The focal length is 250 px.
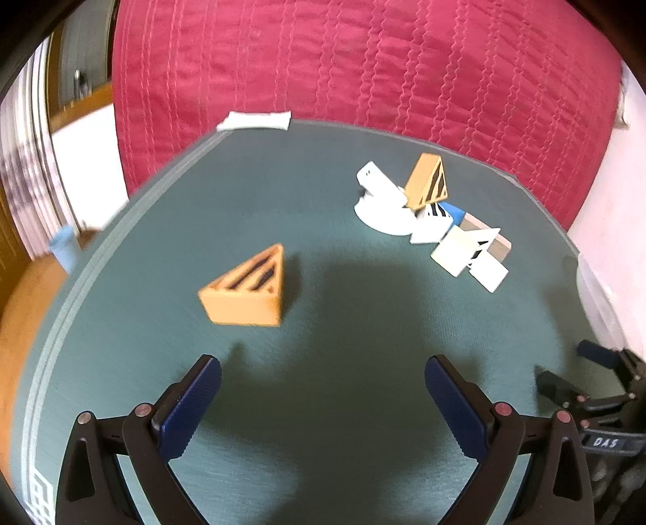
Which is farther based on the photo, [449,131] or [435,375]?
[449,131]

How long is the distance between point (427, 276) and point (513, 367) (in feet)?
0.338

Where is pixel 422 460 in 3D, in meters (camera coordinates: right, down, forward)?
(0.051, 0.092, 0.100)

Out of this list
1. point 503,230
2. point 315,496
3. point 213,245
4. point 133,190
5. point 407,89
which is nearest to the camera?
point 315,496

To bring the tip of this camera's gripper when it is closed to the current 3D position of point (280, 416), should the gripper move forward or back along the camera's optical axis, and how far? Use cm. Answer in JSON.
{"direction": "back", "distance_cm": 1.9}

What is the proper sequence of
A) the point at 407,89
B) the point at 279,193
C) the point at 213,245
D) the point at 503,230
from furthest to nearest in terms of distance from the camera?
the point at 407,89
the point at 503,230
the point at 279,193
the point at 213,245

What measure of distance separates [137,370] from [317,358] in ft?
0.361

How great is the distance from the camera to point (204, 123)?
0.488m

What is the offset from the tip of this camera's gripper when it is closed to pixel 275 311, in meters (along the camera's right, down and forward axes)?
(-0.026, -0.021, 0.002)

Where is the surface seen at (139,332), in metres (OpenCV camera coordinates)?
(-0.119, 0.030, 0.127)

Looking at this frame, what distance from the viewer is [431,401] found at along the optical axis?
0.123 metres

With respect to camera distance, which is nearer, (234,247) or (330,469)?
(330,469)

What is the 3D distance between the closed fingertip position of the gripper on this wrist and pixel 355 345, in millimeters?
22

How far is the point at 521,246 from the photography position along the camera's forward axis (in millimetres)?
257

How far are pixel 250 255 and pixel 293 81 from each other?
516 millimetres

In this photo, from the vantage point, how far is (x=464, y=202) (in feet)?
0.993

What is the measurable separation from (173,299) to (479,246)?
246 mm

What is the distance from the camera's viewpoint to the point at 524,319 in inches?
6.79

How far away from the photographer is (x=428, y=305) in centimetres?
17.0

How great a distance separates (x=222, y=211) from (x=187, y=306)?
109 millimetres

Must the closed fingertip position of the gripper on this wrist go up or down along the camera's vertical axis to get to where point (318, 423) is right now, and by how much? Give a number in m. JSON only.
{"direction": "down", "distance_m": 0.034}

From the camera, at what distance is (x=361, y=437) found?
10.8 cm

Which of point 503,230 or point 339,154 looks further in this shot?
point 339,154

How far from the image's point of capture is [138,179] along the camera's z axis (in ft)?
1.920

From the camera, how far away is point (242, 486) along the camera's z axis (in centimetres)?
8.4

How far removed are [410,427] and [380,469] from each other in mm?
29

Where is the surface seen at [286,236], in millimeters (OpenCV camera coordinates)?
(-31, -40, 199)
